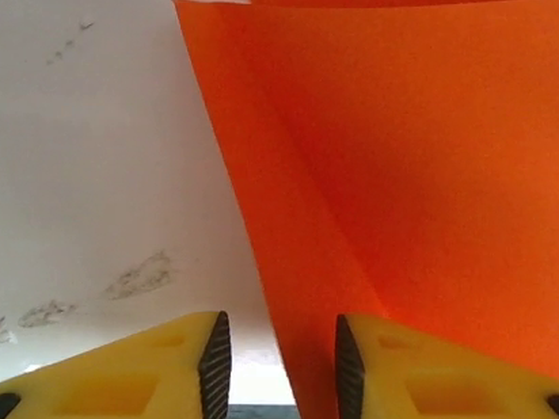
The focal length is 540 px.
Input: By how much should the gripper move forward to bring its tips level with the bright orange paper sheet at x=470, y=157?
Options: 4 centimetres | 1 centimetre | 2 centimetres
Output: 4 centimetres
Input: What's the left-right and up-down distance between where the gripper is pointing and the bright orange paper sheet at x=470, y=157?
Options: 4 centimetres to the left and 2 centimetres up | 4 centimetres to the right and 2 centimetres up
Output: 4 centimetres to the right and 2 centimetres up
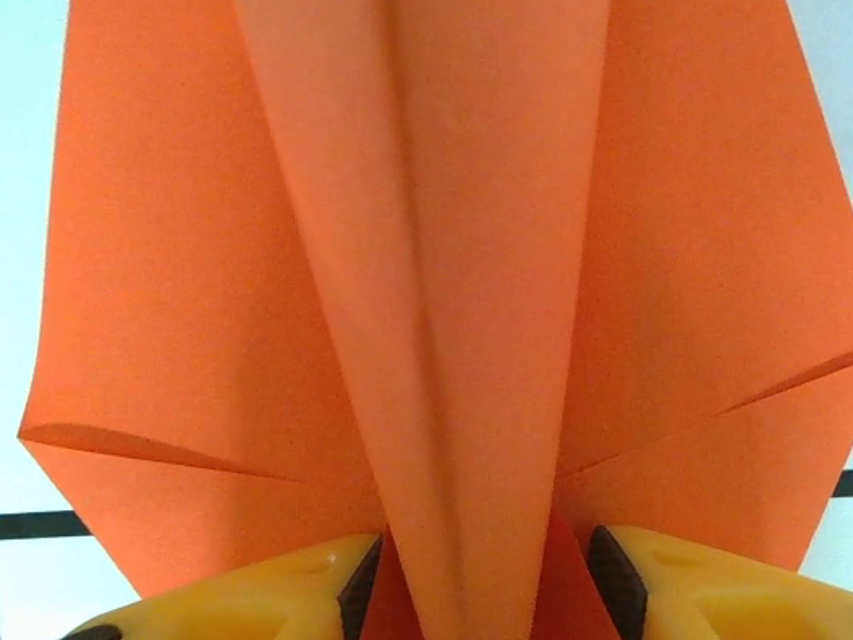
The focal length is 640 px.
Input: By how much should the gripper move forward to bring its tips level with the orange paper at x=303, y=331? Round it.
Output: 1 centimetre.
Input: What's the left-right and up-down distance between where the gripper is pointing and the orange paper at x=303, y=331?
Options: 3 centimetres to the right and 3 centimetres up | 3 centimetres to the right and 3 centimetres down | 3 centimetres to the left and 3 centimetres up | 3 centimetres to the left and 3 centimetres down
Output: 3 centimetres to the left and 3 centimetres up
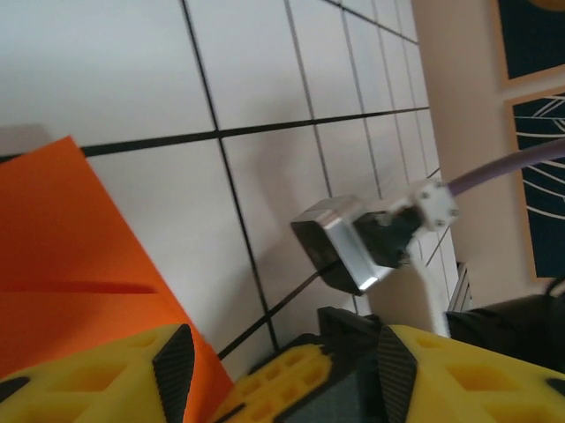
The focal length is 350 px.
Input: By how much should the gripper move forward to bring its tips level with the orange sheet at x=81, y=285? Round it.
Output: 2 centimetres.
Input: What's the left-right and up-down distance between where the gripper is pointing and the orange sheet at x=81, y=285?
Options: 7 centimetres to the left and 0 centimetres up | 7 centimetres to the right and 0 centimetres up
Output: 7 centimetres to the left and 0 centimetres up
